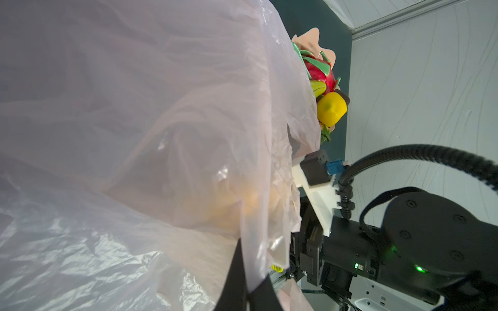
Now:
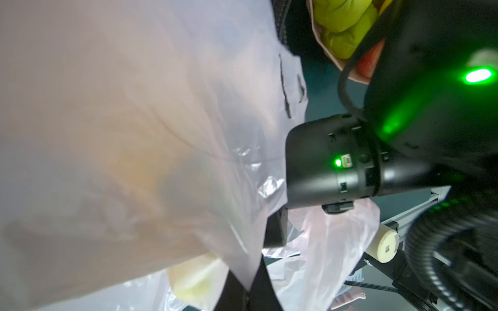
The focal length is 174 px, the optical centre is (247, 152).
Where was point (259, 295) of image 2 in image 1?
on the gripper
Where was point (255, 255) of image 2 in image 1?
moved
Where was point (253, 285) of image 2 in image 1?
on the gripper
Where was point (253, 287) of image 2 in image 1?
on the gripper
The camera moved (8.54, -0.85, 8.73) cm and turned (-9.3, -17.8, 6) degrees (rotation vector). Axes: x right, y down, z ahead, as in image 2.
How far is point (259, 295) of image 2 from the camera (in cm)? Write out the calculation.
In image 1: it moves with the camera, so can't triangulate
Estimated depth ≈ 6.7 cm
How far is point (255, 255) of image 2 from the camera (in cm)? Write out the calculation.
In image 1: it moved, so can't triangulate
Estimated depth ≈ 7.8 cm
